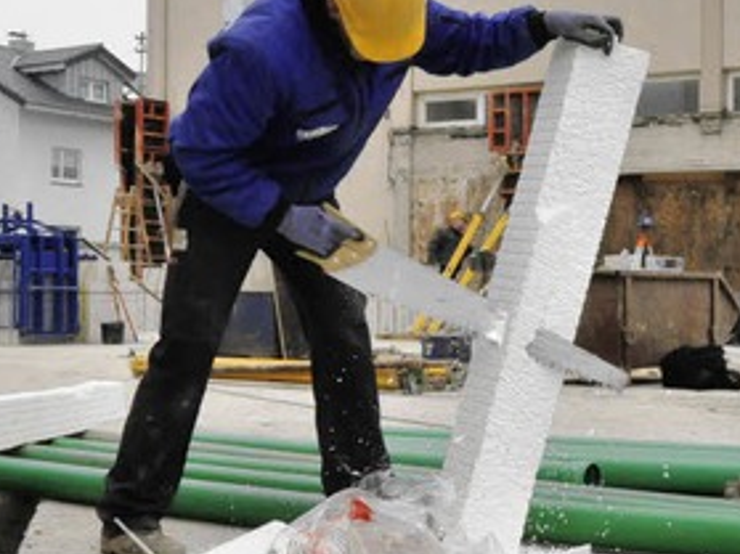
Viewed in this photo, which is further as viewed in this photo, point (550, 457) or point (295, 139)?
point (550, 457)

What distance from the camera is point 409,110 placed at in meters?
19.1

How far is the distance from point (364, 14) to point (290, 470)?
1819mm

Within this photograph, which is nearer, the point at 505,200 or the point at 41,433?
the point at 41,433

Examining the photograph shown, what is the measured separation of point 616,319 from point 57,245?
9930 mm

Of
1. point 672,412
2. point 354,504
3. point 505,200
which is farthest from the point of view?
point 505,200

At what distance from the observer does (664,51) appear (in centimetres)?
1691

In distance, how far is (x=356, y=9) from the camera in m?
3.10

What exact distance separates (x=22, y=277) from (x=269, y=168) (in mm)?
14274

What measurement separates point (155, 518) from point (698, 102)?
47.9ft

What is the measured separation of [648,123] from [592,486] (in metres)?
13.5

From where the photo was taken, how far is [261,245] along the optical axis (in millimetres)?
3519

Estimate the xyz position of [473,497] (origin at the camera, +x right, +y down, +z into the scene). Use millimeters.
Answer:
(260, 549, 3096)

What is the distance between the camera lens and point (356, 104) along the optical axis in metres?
3.37

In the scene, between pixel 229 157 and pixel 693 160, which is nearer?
pixel 229 157

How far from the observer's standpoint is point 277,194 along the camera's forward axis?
3211 mm

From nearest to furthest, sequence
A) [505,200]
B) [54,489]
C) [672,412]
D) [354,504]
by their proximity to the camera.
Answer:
[354,504] → [54,489] → [672,412] → [505,200]

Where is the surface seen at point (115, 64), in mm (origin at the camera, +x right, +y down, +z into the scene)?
(-8503, -7206, 43037)

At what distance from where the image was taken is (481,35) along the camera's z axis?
3493mm

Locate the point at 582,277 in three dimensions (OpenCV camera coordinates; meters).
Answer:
(0.57, 0.00, 3.28)

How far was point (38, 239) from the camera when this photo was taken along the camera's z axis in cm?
1731

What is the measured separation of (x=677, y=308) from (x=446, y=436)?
5.42m

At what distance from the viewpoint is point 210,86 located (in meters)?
3.12
